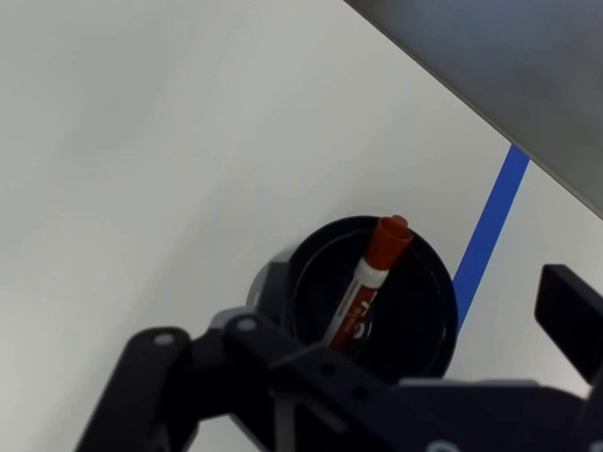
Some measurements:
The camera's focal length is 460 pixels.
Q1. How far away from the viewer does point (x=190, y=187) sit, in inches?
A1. 12.1 inches

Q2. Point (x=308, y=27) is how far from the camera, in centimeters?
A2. 35.6 centimeters

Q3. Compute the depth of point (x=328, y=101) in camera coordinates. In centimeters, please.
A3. 35.1 centimeters

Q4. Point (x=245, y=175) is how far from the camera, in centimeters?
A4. 32.0 centimeters

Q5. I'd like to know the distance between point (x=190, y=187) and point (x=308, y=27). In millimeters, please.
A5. 157 millimeters

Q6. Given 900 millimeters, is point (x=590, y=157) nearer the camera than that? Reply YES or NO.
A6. NO

